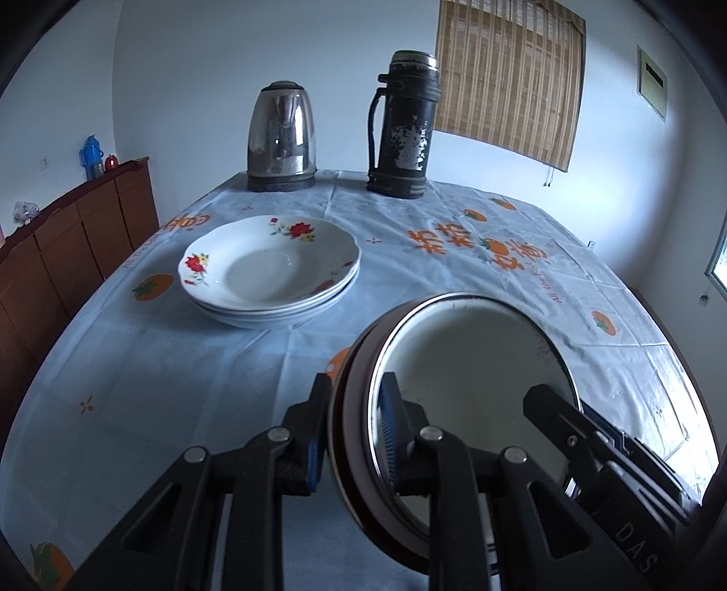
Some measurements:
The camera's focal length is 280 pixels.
- Depth-wise, which is further back, point (319, 524) or point (546, 314)? Use a full sentence.
- For point (319, 524) versus point (546, 314), the deeper object is point (546, 314).
- What's the range from the camera to point (175, 259)? Use a full sentence.
- In camera coordinates, point (175, 259) has a depth of 31.4 cm.
- Quick one: depth of point (435, 402)? Use a full sentence.
- Seen from the camera, point (435, 402) lies at a depth of 13.4 cm.
- Identify whichever of point (293, 250) and point (413, 204) lies farther from the camera. Use a full sentence.
- For point (293, 250) versus point (413, 204), the deeper object is point (413, 204).
- Point (585, 344) is how far from the camera? Use a full sentence.
- The camera sees point (585, 344) at a depth of 25.1 cm.
- Not the pixel distance, the real one: how far is point (546, 314) from point (319, 524)? Use a full sentence.
- Point (319, 524) lies at a distance from point (546, 314) of about 33.0 cm.
